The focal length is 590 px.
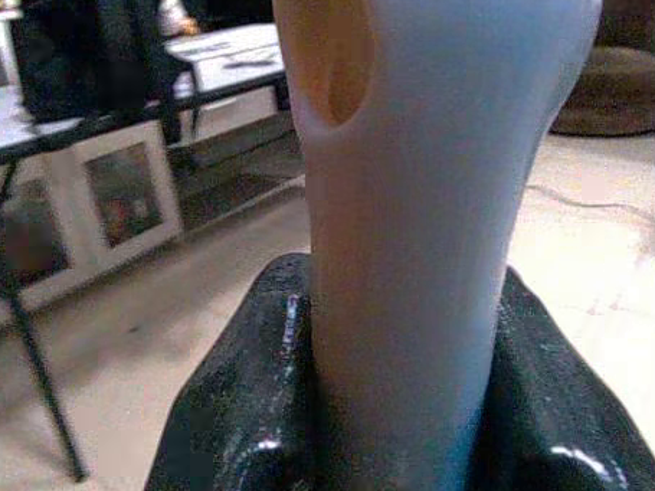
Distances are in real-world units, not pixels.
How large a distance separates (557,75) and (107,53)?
93.0cm

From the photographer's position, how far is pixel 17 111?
3.537 feet

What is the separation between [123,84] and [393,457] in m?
0.953

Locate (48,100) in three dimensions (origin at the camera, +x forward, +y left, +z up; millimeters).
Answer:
(939, 449, 234)

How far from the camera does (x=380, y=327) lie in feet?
0.192

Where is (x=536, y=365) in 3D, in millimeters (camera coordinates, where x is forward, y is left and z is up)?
(65, -23, -13)

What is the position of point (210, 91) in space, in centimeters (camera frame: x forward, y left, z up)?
(112.9, 22.5, 29.8)

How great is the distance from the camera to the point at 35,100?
36.78 inches

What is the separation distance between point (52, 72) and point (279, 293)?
1000 millimetres

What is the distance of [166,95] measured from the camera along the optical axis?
3.090ft

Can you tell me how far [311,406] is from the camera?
62 mm

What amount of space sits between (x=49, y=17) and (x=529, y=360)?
3.363 feet

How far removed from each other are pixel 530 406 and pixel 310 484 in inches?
0.92

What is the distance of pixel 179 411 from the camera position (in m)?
0.062

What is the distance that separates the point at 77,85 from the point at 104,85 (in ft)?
0.156

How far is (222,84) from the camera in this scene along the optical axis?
3.810 feet

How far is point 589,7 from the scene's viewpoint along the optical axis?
0.061 meters

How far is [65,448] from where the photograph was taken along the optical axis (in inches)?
42.98
